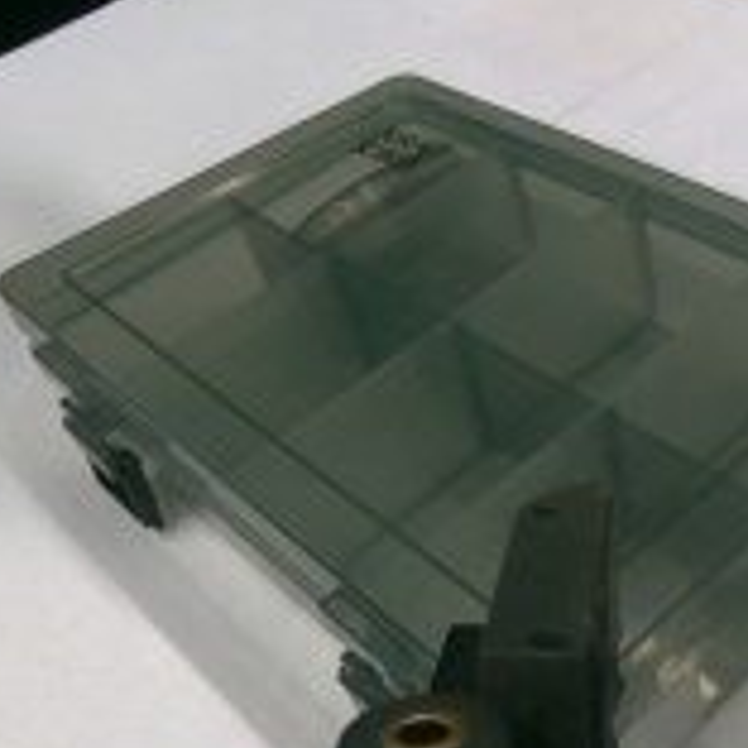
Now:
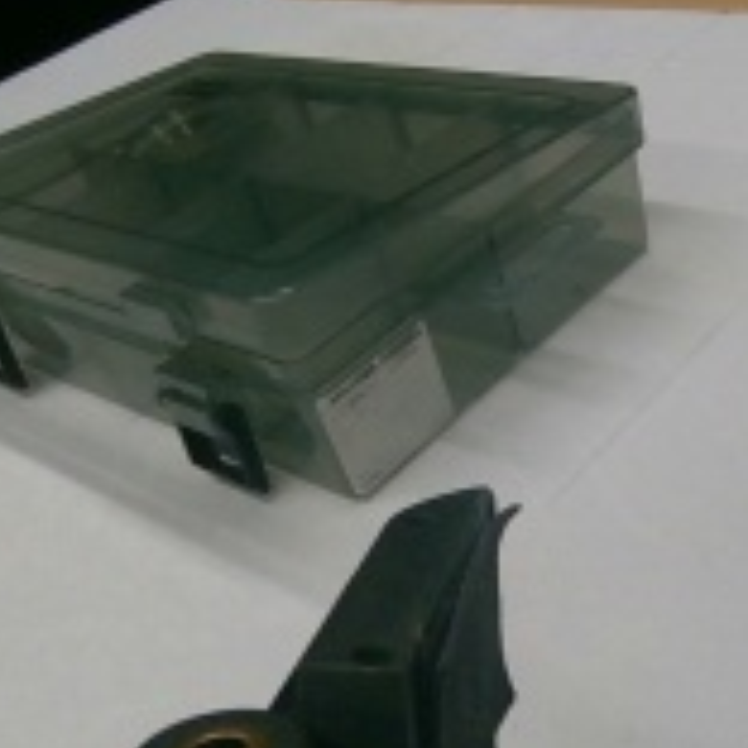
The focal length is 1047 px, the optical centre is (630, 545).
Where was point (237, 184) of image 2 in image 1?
[445, 329]
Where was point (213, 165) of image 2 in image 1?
[411, 279]
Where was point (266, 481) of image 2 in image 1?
out of view
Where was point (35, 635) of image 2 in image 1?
out of view
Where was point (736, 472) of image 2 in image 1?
out of view
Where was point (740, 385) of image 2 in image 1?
out of view
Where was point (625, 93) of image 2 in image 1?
out of view
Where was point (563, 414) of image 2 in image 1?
out of view
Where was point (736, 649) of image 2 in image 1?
out of view
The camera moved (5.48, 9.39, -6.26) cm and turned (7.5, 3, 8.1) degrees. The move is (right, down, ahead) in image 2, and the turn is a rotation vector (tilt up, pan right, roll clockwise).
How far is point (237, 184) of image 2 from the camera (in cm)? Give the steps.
Same point in image 1: (445, 329)
Lens distortion: small
Corrected for the turn = (445, 329) rotated by (-7.5, -3, -8.1) degrees = (373, 499)
Disparity in y = 499 - 184 = 315 px
Pixels from centre = 499 - 545 = -46 px
Depth = (focal length × move down - pixels from centre × move ahead) / disparity = (1047 × 9.39 - (-46) × (-6.26)) / 315 = (9831.33 - 287.96) / 315 = 9543.37 / 315 = 30.3 cm
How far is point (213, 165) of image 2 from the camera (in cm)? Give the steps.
Same point in image 1: (411, 279)
Lens distortion: small
Corrected for the turn = (411, 279) rotated by (-7.5, -3, -8.1) degrees = (333, 455)
Disparity in y = 455 - 165 = 290 px
Pixels from centre = 455 - 545 = -90 px
Depth = (focal length × move down - pixels from centre × move ahead) / disparity = (1047 × 9.39 - (-90) × (-6.26)) / 290 = (9831.33 - 563.4) / 290 = 9267.93 / 290 = 32.0 cm
